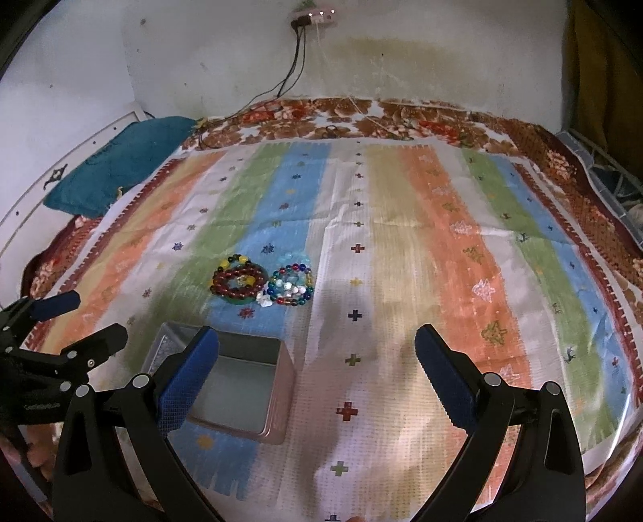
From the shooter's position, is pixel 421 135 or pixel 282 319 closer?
pixel 282 319

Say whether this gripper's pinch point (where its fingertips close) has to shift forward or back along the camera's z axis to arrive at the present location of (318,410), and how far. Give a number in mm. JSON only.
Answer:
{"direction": "forward", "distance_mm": 83}

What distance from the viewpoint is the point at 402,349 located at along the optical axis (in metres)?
0.25

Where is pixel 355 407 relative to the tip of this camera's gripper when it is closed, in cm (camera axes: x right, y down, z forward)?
(3.2, 10.3, 7.8)

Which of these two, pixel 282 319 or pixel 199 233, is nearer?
pixel 282 319

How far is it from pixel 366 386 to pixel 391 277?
0.509 feet

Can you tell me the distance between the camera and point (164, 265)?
0.37m

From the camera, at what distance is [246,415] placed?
212 millimetres

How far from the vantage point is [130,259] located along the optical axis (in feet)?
1.30

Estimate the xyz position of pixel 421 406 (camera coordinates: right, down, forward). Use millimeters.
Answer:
(102, 146, 205)

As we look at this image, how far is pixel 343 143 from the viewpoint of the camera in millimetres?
657

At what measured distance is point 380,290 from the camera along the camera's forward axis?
1.029 feet

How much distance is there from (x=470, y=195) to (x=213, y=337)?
555 millimetres

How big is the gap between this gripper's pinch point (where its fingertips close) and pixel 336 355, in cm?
14.3

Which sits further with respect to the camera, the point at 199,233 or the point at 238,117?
the point at 238,117

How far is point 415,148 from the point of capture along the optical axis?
0.62 m

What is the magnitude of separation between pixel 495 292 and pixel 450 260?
0.09 meters

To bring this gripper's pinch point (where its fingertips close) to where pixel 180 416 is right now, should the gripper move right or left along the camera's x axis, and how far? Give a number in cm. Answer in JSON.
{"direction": "left", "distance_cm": 5.2}

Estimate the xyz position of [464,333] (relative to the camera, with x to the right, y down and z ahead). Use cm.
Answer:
(17.8, 8.7, 26.0)

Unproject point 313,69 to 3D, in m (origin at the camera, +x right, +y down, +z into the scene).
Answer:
(-0.028, -0.752, 0.745)

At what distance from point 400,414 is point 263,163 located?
0.62m

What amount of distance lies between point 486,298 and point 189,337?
15.14 inches

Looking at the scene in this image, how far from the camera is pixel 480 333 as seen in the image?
25.6 centimetres

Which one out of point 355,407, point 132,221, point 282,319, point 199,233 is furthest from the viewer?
point 132,221

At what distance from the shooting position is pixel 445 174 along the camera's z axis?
1.720 feet

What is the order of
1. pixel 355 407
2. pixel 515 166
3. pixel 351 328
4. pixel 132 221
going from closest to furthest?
pixel 355 407 < pixel 351 328 < pixel 132 221 < pixel 515 166

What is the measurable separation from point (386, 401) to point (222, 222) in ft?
1.35
